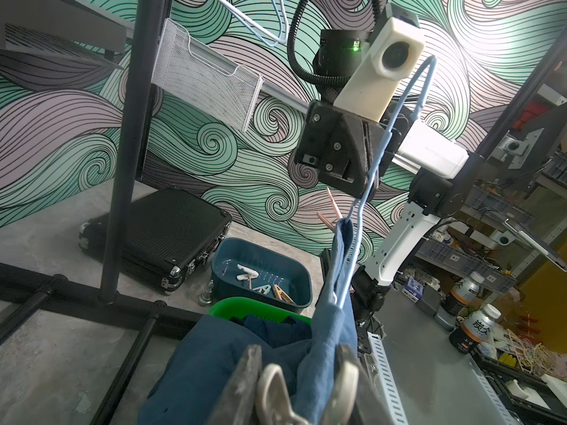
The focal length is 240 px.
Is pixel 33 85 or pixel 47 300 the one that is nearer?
pixel 47 300

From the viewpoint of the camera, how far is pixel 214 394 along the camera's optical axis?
252 mm

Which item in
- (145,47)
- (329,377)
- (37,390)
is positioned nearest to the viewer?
(329,377)

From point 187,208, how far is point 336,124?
1.751 ft

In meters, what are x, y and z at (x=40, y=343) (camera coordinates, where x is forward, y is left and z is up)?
(0.354, 0.346, -0.175)

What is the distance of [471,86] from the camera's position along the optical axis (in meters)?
0.705

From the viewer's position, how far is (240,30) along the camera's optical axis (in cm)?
68.7

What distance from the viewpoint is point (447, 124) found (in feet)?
2.455

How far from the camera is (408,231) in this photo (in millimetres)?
522

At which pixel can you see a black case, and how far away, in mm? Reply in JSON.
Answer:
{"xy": [164, 231], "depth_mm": 548}

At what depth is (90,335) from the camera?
38.7cm

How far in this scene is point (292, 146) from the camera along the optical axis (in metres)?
0.802

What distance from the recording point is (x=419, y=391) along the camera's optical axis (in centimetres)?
54.1

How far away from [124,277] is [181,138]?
0.480 m

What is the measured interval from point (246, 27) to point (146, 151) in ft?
1.607

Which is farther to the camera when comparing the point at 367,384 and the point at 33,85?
the point at 33,85

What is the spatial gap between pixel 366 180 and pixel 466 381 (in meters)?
0.785

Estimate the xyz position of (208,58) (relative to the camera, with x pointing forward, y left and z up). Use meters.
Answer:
(0.658, 0.199, 0.388)

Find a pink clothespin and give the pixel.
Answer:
(338,213)
